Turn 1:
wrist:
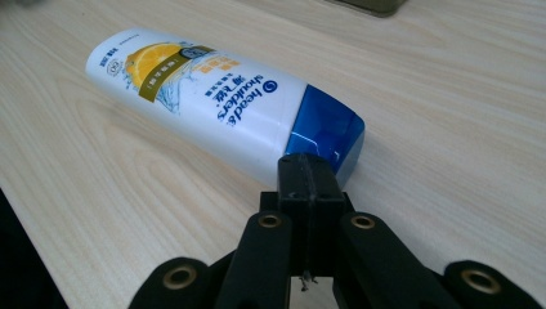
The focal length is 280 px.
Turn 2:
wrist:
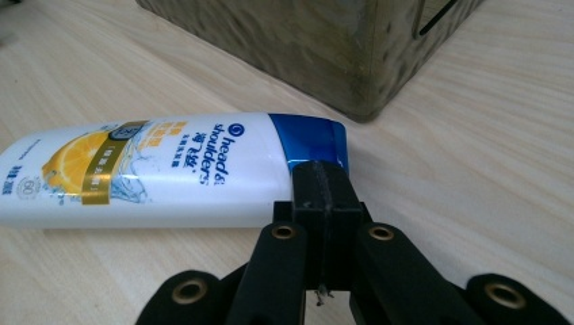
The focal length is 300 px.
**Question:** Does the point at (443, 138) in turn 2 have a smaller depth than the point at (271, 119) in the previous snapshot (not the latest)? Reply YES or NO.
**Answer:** NO

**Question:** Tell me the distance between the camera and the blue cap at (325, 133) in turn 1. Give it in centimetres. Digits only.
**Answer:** 10.3

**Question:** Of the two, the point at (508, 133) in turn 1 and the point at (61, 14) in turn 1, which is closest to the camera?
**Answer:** point at (508, 133) in turn 1

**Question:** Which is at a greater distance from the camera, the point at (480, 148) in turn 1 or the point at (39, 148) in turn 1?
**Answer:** point at (39, 148) in turn 1

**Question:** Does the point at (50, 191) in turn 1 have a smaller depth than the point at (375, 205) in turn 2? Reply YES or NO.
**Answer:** NO

